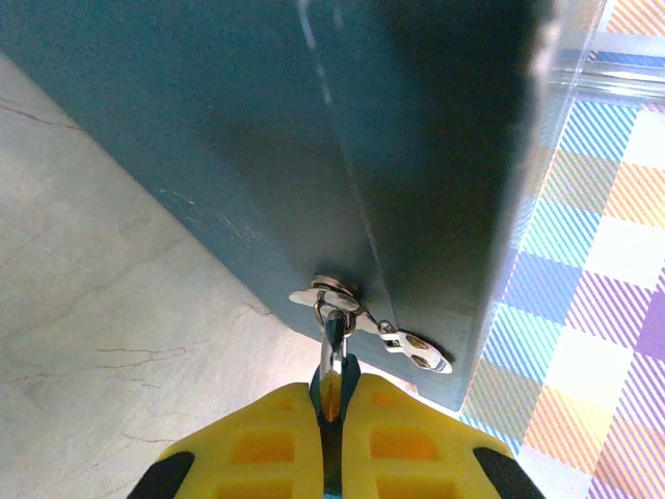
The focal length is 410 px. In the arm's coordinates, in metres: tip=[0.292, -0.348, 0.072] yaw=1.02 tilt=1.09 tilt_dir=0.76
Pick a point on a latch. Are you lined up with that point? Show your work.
Latch: pixel (327, 294)
Going straight down, the gripper lands at: (165, 323)
Offset right in the image ≈ 0.018 m
Offset up in the image ≈ 0.015 m
Image right, in the arm's axes = (cos(yaw), sin(yaw)) = (cos(1.02), sin(1.02)) = (0.523, 0.852)
Image up, in the arm's axes = (-sin(yaw), cos(yaw)) = (-0.852, 0.523)
Move = offset right × image right + offset up × image up = 0.018 × (0.523, 0.852) + 0.015 × (-0.852, 0.523) = (-0.003, 0.023) m
Goal = tip + move = (0.292, -0.348) + (-0.003, 0.023) = (0.289, -0.325) m
Distance to move = √((-0.003)² + 0.023²) = 0.023 m
Lined up (within 0.02 m)? 0.023 ≥ 0.02, so no
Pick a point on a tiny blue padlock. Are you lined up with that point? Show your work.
Tiny blue padlock: pixel (334, 338)
Going straight down, the gripper lands at: (165, 323)
Offset right in the image ≈ 0.009 m
Offset up in the image ≈ 0.012 m, after correcting for the viewing angle (in raw pixels, the point is below the landing spot)
Image right, in the arm's axes = (cos(yaw), sin(yaw)) = (cos(1.02), sin(1.02)) = (0.523, 0.852)
Image up, in the arm's axes = (-sin(yaw), cos(yaw)) = (-0.852, 0.523)
Move = offset right × image right + offset up × image up = 0.009 × (0.523, 0.852) + 0.012 × (-0.852, 0.523) = (-0.006, 0.014) m
Goal = tip + move = (0.292, -0.348) + (-0.006, 0.014) = (0.286, -0.334) m
Distance to move = √((-0.006)² + 0.014²) = 0.015 m
Lined up (within 0.02 m)? 0.015 < 0.02, so yes
